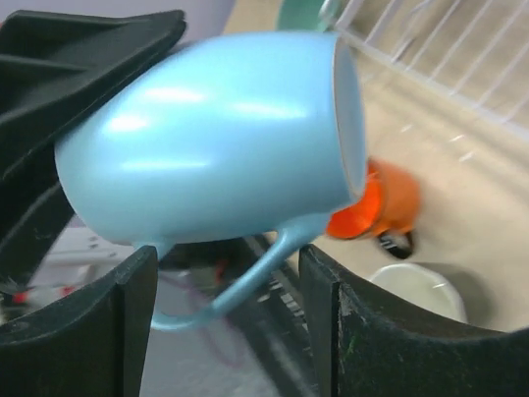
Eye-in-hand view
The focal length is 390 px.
Using column numbers that increase to the right, is the column of the orange mug at pixel (386, 211) the smaller number compared with the light blue mug at pixel (236, 140)? Answer: no
If the gripper traveled in a straight line from the camera to each object, which trip would be shorter, the orange mug at pixel (386, 211) or the light blue mug at pixel (236, 140)? Answer: the light blue mug
Would the orange mug at pixel (386, 211) need a longer hook than the light blue mug at pixel (236, 140) to pull it in to the camera? Answer: yes
If a flashlight at the light blue mug at pixel (236, 140) were aimed straight at the orange mug at pixel (386, 211), which way across the photo would its beam point, left or right? Answer: right
